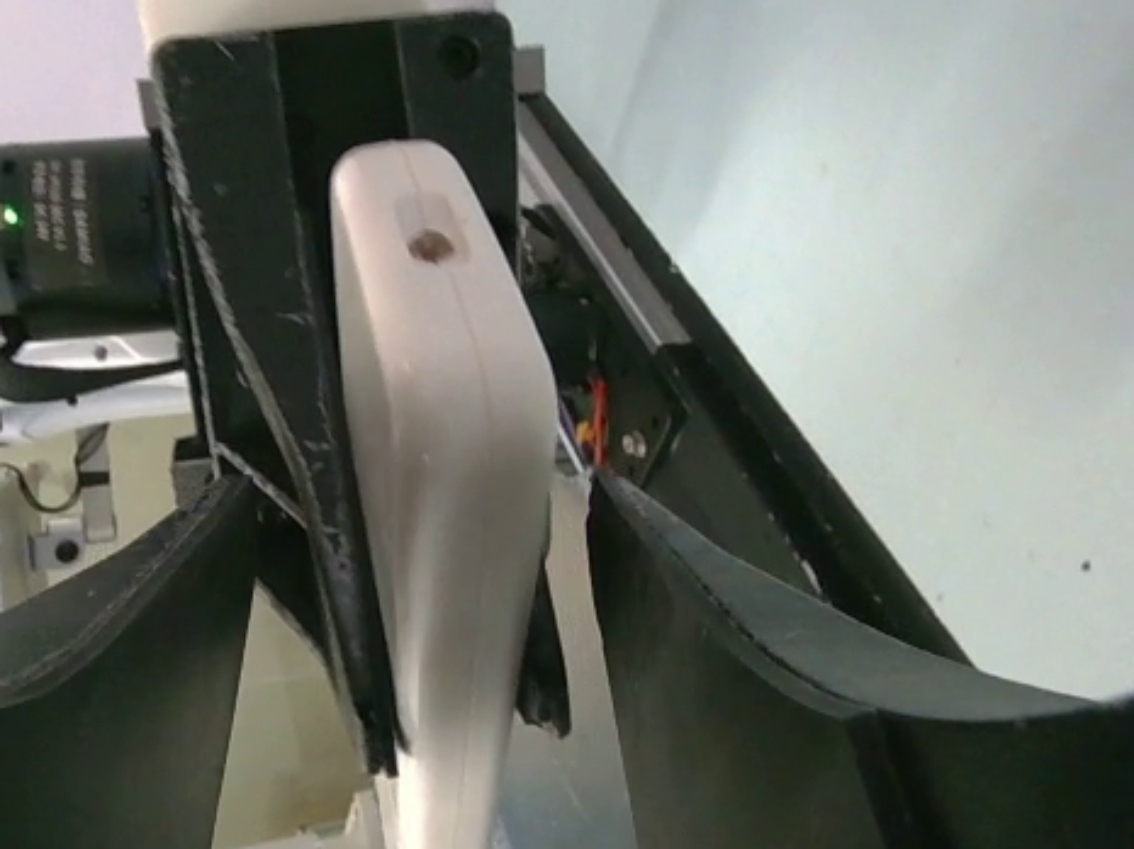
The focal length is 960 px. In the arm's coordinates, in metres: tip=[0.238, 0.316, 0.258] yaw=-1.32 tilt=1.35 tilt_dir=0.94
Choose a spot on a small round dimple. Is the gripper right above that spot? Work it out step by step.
Small round dimple: at (431, 246)
Going straight down, the gripper lands at: (421, 488)
Gap right in the image ≈ 0.045 m
Gap up in the image ≈ 0.033 m
Image right, in the arm's axes = (cos(yaw), sin(yaw)) = (cos(-1.32), sin(-1.32)) = (0.248, -0.969)
Image up, in the arm's axes = (-sin(yaw), cos(yaw)) = (0.969, 0.248)
Move = gap right × image right + gap up × image up = 0.045 × (0.248, -0.969) + 0.033 × (0.969, 0.248) = (0.043, -0.035) m
Target = tip + move = (0.238, 0.316) + (0.043, -0.035) = (0.281, 0.281) m
Distance to move = √(0.043² + (-0.035)²) = 0.055 m
Lined up (within 0.02 m)? 0.055 ≥ 0.02, so no
